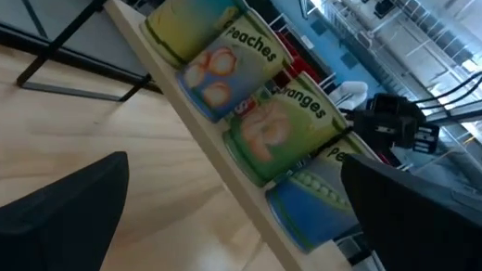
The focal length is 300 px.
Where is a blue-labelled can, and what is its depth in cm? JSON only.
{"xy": [309, 201], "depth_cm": 25.3}
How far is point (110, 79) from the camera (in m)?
0.532
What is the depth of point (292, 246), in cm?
25.1
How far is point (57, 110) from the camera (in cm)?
36.1
